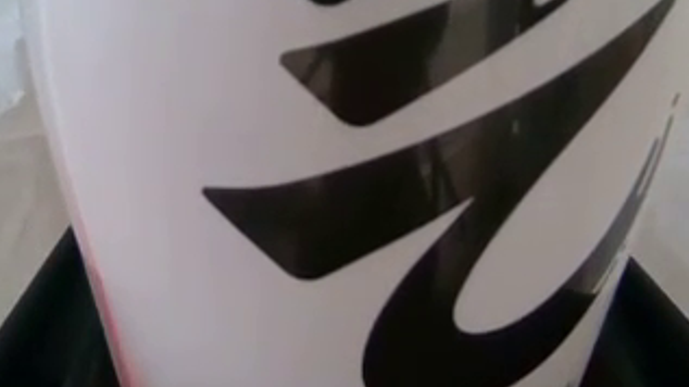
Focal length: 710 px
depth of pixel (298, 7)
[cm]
It's about 5.2 centimeters away.
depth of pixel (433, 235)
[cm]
It's about 6.1 centimeters away.
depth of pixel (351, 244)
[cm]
It's about 6.0 centimeters away.
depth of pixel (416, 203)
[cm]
It's about 5.9 centimeters away.
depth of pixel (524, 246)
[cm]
It's about 6.4 centimeters away.
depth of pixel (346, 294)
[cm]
It's about 6.3 centimeters away.
